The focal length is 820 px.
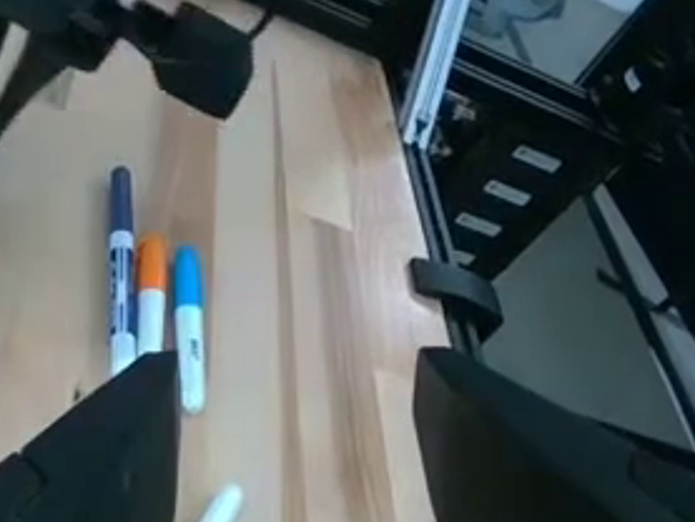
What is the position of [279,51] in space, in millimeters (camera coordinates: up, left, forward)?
(153, 51, 591)

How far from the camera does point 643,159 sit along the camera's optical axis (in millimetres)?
770

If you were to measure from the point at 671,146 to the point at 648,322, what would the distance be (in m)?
1.81

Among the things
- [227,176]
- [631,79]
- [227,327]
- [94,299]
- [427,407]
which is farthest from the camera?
[631,79]

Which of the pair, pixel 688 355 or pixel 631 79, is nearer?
pixel 631 79

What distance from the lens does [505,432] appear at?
8.3 cm

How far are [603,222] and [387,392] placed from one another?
2543mm

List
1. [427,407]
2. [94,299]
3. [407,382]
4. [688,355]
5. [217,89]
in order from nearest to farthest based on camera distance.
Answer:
[427,407] < [217,89] < [94,299] < [407,382] < [688,355]

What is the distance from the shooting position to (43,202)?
14.39 inches

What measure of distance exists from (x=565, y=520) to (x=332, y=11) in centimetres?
60.7

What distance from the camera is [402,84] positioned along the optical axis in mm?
646

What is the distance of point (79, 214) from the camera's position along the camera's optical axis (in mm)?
373

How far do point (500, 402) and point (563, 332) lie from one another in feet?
7.23

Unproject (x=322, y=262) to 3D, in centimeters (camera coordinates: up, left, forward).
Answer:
(-0.1, 1.5, 44.8)

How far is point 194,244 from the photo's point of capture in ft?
1.32

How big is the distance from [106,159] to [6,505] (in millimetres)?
370

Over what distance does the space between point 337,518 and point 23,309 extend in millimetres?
154

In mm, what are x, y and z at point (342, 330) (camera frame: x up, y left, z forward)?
(-35, 4, 418)

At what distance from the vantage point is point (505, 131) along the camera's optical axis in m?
0.72

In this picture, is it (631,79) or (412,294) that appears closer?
(412,294)

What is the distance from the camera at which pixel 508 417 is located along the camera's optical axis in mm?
86

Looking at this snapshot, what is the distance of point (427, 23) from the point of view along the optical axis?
63.1 centimetres

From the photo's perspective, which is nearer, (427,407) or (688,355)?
(427,407)
